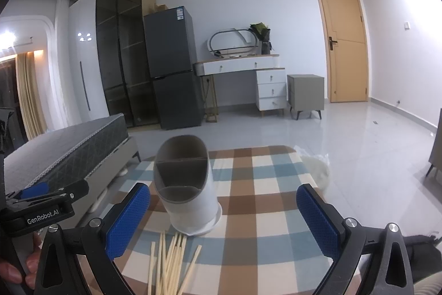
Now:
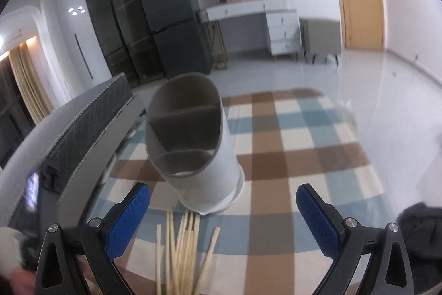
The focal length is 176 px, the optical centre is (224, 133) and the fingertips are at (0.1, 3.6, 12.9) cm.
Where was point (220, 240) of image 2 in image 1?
[201, 254]
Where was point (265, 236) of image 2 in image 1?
[235, 252]
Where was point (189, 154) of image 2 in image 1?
[183, 189]
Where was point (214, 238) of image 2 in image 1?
[197, 253]
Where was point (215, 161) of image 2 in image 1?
[201, 195]
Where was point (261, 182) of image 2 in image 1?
[235, 216]
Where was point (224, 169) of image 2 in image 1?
[207, 201]
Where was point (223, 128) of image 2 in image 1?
[208, 173]
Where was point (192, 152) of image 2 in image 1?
[185, 187]
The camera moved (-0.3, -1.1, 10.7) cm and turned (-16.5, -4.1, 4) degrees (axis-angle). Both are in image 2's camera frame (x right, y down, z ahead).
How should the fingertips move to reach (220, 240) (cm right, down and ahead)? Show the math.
Match in image 1: (201, 254)
Lens distortion: too large to triangulate
Depth ≈ 21.9 cm
Right of the camera ≈ -0.5 cm
Down from the camera ≈ 15.3 cm
From the fingertips = (right, down, depth) − fingertips = (-0.5, 15.3, 21.9) − (0.1, 3.6, 12.9) = (-0.6, 11.7, 9.0) cm
Is that point where the fingertips would close? no
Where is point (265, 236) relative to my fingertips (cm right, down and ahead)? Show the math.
Match in image 1: (235, 252)
Lens distortion: too large to triangulate
Depth ≈ 21.0 cm
Right of the camera ≈ 5.7 cm
Down from the camera ≈ 14.2 cm
From the fingertips = (right, down, depth) − fingertips = (5.7, 14.2, 21.0) − (0.1, 3.6, 12.9) = (5.6, 10.6, 8.1) cm
Is that point where the fingertips would close? no
